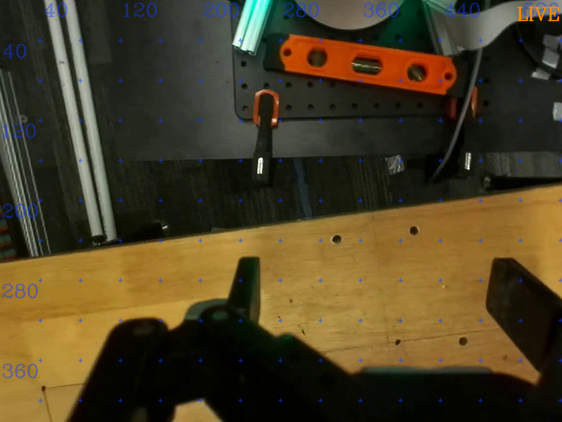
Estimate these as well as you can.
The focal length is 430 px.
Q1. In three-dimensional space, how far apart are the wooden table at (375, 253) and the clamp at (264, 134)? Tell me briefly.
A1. ~176 mm

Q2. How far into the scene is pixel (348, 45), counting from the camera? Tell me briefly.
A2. Roughly 468 mm from the viewpoint.

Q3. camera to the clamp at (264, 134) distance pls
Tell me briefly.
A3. Estimated at 473 mm.

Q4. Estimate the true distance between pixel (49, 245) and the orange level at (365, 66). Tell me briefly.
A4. approx 1144 mm

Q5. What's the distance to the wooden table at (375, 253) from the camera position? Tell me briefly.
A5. Depth: 446 mm.

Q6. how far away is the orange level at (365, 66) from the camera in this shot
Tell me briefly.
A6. About 471 mm.

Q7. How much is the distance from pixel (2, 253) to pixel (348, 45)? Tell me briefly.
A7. That's roughly 1125 mm.

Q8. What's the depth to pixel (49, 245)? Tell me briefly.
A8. Maybe 1277 mm.

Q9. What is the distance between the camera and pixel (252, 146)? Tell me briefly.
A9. About 504 mm from the camera.

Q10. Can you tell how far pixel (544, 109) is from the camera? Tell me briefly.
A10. That's 472 mm.

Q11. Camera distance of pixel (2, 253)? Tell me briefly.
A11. Looks like 1180 mm.

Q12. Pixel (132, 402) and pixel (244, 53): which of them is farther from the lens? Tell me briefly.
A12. Pixel (244, 53), I'd say.

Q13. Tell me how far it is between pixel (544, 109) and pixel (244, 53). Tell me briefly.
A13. About 343 mm apart.

